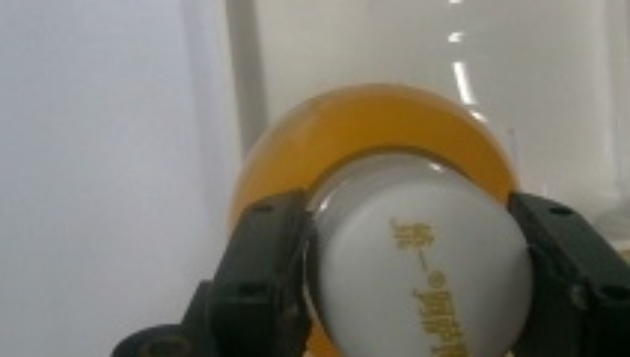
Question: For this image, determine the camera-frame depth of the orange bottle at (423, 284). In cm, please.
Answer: approx. 8.8 cm

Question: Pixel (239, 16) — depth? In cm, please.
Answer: approx. 30.3 cm

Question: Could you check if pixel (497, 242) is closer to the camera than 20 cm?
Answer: yep

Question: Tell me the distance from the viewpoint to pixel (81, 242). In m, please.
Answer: approx. 0.304 m

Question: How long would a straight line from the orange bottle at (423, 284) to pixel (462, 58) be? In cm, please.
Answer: approx. 24.1 cm

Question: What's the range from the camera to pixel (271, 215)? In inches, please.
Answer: approx. 4.0 in

